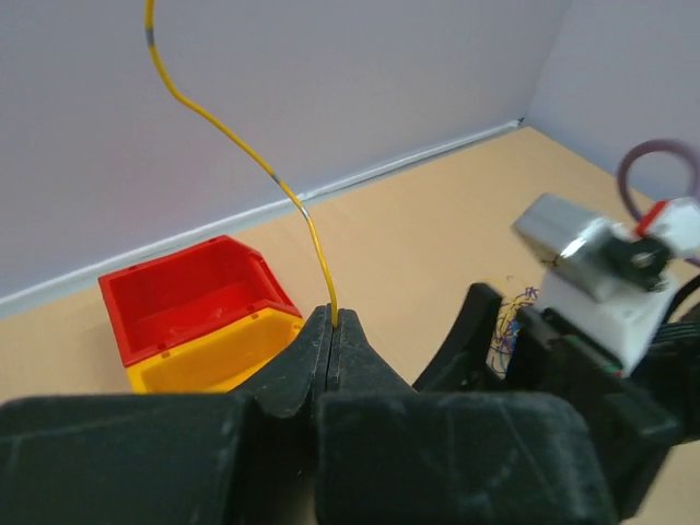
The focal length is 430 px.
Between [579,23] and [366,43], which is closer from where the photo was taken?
[366,43]

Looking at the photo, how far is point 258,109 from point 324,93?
0.10 metres

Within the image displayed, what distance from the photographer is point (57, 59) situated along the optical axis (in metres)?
0.40

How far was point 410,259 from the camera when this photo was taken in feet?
2.00

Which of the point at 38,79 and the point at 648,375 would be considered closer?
the point at 648,375

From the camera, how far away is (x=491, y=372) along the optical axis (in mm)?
253

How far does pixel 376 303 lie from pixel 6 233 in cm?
43.1

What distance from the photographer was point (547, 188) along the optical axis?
75.7 cm

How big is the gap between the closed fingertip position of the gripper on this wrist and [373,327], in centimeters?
37.8

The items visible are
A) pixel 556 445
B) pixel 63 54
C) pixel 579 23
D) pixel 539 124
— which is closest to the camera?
pixel 556 445

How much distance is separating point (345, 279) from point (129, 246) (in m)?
0.29

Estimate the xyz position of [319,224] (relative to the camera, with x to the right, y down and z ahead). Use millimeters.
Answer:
(-50, -66, 641)

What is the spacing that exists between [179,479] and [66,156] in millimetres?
536

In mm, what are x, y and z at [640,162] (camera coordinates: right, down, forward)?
(527, -195, 777)

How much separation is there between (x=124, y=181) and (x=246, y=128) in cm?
16.5

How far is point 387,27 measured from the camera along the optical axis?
0.58 metres

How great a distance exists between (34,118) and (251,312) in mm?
285

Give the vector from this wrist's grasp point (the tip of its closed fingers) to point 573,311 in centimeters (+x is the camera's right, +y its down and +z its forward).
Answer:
(11.4, 0.5, 5.9)

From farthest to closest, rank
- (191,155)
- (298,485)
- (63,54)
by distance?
(191,155), (63,54), (298,485)

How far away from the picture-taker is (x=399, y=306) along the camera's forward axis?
548 millimetres

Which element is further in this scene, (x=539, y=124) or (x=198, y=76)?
(x=539, y=124)

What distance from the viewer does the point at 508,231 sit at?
26.30 inches

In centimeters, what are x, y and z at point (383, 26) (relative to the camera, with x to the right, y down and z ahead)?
(4.1, -33.0, 57.9)

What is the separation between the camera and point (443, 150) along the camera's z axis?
0.82 metres

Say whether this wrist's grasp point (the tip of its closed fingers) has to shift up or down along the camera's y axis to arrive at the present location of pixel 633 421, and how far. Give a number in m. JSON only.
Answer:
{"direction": "down", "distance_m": 0.039}

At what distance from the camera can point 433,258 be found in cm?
61.2

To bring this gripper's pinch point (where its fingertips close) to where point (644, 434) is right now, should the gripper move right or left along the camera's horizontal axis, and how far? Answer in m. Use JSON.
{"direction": "right", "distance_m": 0.109}
